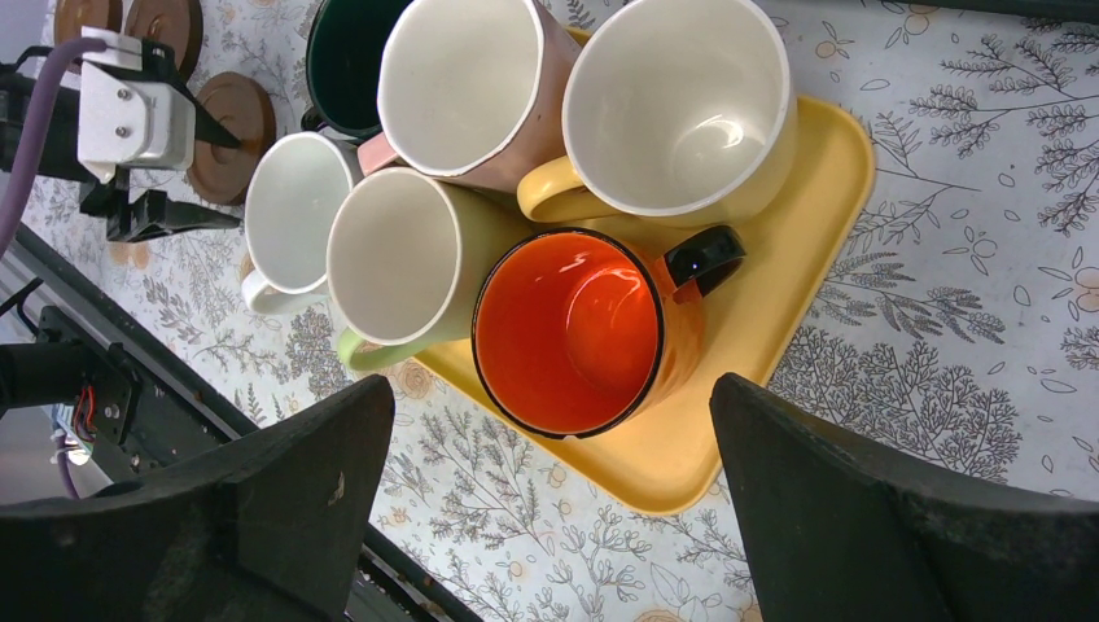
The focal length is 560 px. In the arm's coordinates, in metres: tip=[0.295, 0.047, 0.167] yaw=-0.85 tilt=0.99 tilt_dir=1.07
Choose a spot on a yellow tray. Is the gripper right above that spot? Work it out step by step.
Yellow tray: at (651, 460)
Going straight down, the gripper lands at: (672, 364)
Error right in the picture ≈ -0.026 m
Error up in the picture ≈ -0.055 m
Picture right, in the arm's axes = (cos(yaw), sin(yaw)) = (cos(-0.85), sin(-0.85)) = (0.660, -0.751)
Picture up, in the arm's axes = (-sin(yaw), cos(yaw)) = (0.751, 0.660)
Move = error right × picture right + error up × picture up = -0.026 × (0.660, -0.751) + (-0.055) × (0.751, 0.660) = (-0.058, -0.017) m
New position = tip + move = (0.295, 0.047) + (-0.058, -0.017) = (0.237, 0.030) m
Distance to move = √((-0.058)² + (-0.017)²) = 0.060 m
Lined up (within 0.02 m)? 0.060 ≥ 0.02, so no
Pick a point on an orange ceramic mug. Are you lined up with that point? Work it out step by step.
Orange ceramic mug: at (589, 324)
Going straight down, the gripper lands at: (672, 364)
Error right in the picture ≈ -0.057 m
Error up in the picture ≈ 0.018 m
Picture right, in the arm's axes = (cos(yaw), sin(yaw)) = (cos(-0.85), sin(-0.85)) = (0.660, -0.751)
Picture up, in the arm's axes = (-sin(yaw), cos(yaw)) = (0.751, 0.660)
Move = error right × picture right + error up × picture up = -0.057 × (0.660, -0.751) + 0.018 × (0.751, 0.660) = (-0.024, 0.055) m
New position = tip + move = (0.295, 0.047) + (-0.024, 0.055) = (0.271, 0.102) m
Distance to move = √((-0.024)² + 0.055²) = 0.060 m
Lined up (within 0.02 m)? 0.060 ≥ 0.02, so no
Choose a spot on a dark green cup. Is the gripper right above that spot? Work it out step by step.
Dark green cup: at (360, 38)
Going straight down, the gripper lands at: (672, 364)
Error right in the picture ≈ -0.165 m
Error up in the picture ≈ 0.177 m
Picture right, in the arm's axes = (cos(yaw), sin(yaw)) = (cos(-0.85), sin(-0.85)) = (0.660, -0.751)
Picture up, in the arm's axes = (-sin(yaw), cos(yaw)) = (0.751, 0.660)
Move = error right × picture right + error up × picture up = -0.165 × (0.660, -0.751) + 0.177 × (0.751, 0.660) = (0.024, 0.241) m
New position = tip + move = (0.295, 0.047) + (0.024, 0.241) = (0.319, 0.288) m
Distance to move = √(0.024² + 0.241²) = 0.242 m
Lined up (within 0.02 m)? 0.242 ≥ 0.02, so no
